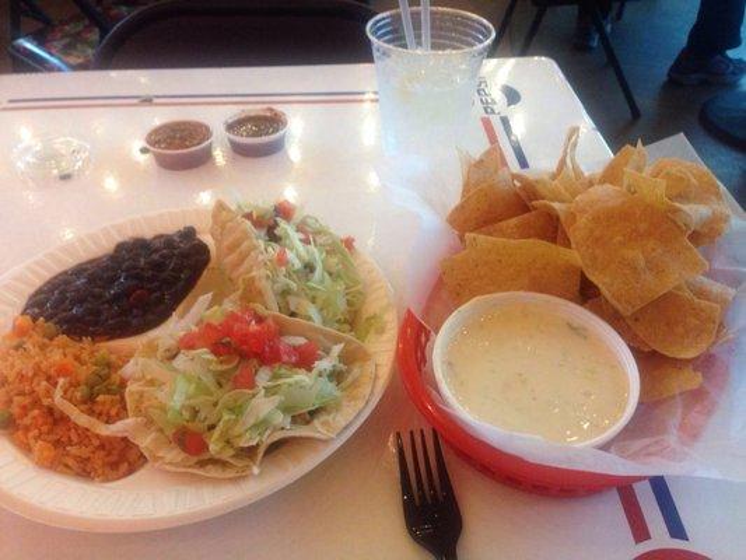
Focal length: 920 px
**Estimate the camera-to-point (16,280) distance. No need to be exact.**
about 57 cm

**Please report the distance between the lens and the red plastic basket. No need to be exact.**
about 46 cm

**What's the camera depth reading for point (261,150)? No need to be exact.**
about 73 cm

